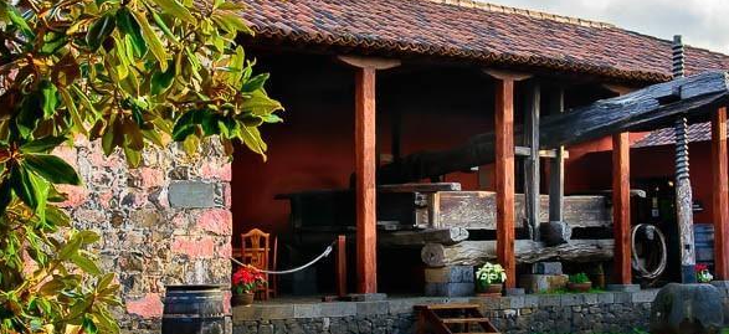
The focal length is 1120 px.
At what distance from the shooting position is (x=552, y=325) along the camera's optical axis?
12176mm

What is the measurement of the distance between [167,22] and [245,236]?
8.32 metres

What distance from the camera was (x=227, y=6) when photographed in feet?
12.0

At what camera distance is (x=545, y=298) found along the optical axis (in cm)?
1213

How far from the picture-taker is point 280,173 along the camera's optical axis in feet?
44.0

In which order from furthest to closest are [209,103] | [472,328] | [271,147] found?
[271,147] > [472,328] > [209,103]

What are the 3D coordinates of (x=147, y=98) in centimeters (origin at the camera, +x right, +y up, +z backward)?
(-68, 21, -350)

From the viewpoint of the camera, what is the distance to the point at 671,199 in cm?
1627

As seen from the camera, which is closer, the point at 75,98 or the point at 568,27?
the point at 75,98

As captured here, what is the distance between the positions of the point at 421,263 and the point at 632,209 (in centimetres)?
389

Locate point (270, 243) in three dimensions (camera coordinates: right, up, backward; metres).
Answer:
(-1.11, -0.91, -13.20)

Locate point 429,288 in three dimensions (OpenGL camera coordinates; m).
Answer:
(0.69, -1.29, -11.87)

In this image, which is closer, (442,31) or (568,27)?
(442,31)

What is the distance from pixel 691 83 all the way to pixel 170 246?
17.1 ft

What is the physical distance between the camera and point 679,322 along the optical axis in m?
11.4

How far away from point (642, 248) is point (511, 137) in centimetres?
379

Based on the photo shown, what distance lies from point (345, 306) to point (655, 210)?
688 cm

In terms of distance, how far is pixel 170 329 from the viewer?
8.92 metres

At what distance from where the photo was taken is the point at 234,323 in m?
10.3

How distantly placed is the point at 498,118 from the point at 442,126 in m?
3.17

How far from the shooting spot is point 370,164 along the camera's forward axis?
10913 mm

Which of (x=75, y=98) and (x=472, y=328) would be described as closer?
(x=75, y=98)

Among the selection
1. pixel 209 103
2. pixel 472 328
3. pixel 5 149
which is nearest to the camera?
pixel 5 149
